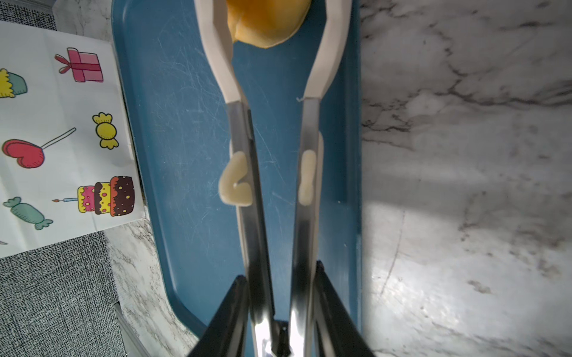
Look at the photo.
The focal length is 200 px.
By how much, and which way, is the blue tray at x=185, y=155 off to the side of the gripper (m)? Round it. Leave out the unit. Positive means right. -0.10
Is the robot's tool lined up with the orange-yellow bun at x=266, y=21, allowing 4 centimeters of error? nope
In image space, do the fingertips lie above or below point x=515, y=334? above
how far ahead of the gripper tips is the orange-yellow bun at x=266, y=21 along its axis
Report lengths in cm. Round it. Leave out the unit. 6
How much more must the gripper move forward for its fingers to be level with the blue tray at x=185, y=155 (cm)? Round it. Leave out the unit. 13
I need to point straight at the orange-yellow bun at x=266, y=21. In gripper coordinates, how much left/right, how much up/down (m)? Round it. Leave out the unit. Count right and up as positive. [-0.01, 0.11]
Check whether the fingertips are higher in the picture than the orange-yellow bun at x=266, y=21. nope
